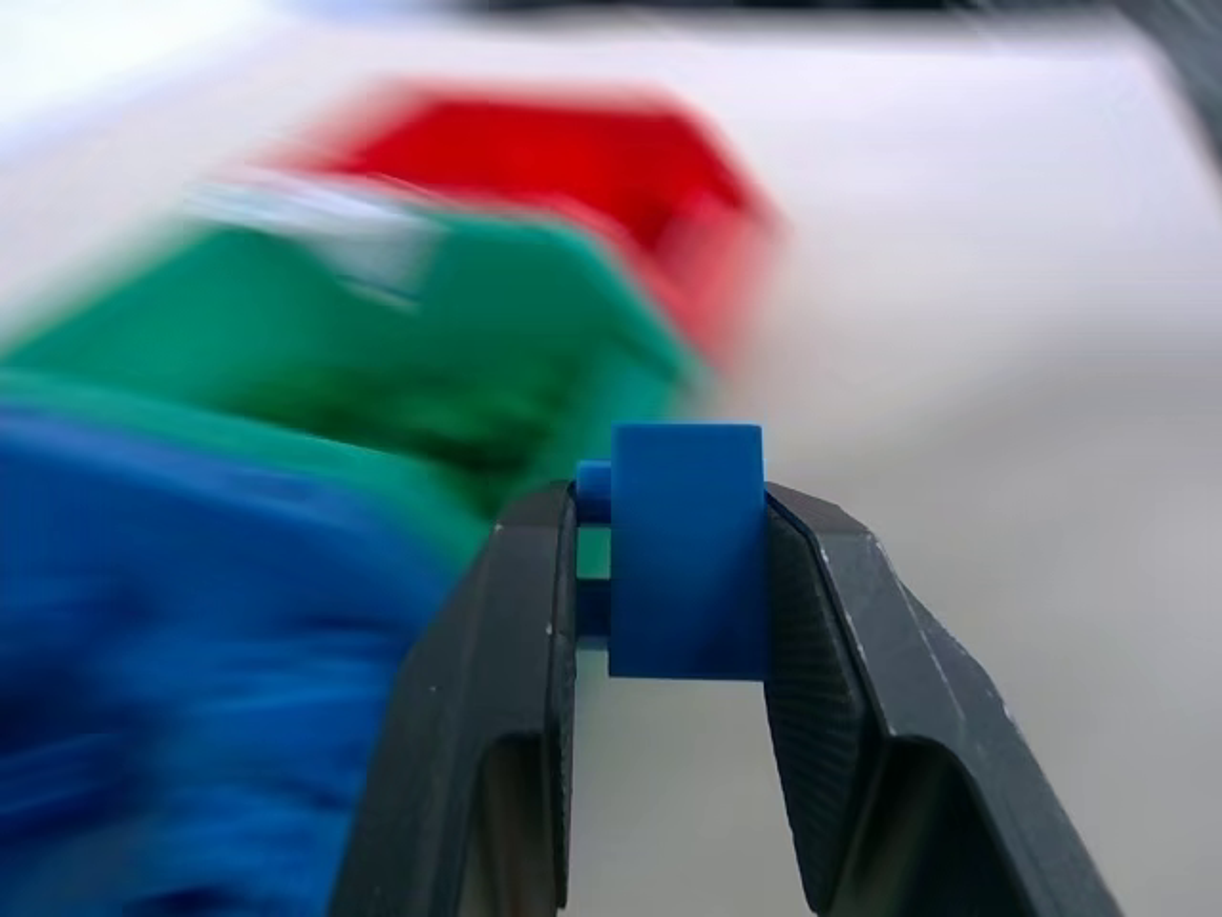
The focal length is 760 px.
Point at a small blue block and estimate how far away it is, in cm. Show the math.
Position in the image: (690, 553)
Opposite edges: (689, 425), (689, 677)
Apparent size = 677 - 425 = 252 px
Physical size ≈ 2.9 cm
Depth = focal length × physical size / apparent size = 760 × 2.9 / 252 = 8.7 cm
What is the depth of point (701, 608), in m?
0.085
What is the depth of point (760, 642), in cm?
8.3
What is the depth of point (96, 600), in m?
0.199
